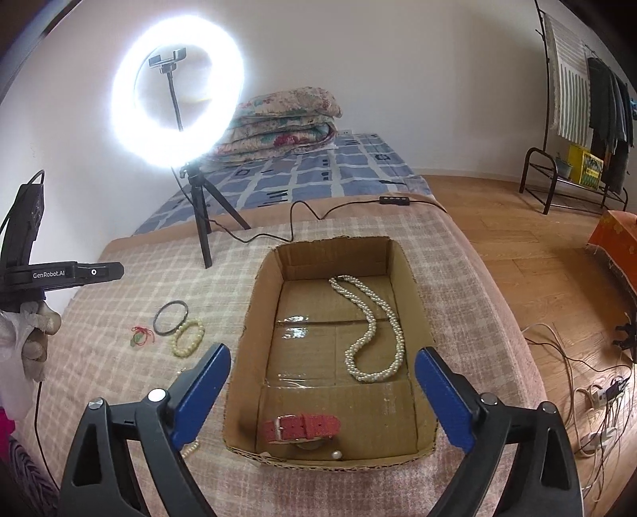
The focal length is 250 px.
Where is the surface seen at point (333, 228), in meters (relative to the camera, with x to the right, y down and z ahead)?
(0.025, -0.091, 0.463)

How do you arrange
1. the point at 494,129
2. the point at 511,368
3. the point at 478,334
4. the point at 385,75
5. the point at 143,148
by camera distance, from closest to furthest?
the point at 511,368 → the point at 478,334 → the point at 143,148 → the point at 385,75 → the point at 494,129

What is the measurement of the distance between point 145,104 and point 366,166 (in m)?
0.975

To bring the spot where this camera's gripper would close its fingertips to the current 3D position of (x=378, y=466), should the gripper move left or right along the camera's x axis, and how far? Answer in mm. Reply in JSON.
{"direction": "right", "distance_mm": 38}

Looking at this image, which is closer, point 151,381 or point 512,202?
point 151,381

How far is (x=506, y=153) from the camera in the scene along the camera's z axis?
4.186ft

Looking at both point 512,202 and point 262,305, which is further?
point 512,202

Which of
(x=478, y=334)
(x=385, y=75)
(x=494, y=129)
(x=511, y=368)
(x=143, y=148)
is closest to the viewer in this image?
(x=511, y=368)

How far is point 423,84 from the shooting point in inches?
42.78

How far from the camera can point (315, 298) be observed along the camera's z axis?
324 mm

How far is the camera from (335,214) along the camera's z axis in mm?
506

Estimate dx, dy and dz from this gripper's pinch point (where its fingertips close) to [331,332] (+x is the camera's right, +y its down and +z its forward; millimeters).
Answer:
(11, 29, 154)

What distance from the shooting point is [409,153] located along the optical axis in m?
1.434

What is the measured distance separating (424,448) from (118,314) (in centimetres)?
52.3

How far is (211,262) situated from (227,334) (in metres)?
0.186

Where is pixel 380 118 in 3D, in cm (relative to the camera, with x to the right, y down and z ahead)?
(38.2, -100.6, 129.3)

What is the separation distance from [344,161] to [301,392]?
2.785ft

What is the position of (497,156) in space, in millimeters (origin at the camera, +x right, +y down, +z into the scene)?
(1326, -903, 1312)

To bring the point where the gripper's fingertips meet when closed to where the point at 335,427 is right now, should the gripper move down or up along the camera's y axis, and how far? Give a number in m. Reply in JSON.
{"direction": "down", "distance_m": 0.081}

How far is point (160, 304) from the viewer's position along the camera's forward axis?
0.366m

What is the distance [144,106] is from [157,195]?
0.421 m

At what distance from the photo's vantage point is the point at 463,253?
34.4cm

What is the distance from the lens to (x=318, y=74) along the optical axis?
1.114 metres

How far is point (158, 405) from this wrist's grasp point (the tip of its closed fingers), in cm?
8.9

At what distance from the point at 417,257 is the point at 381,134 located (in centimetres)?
135.8

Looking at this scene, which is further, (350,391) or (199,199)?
(199,199)

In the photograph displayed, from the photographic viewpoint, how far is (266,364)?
0.261 metres
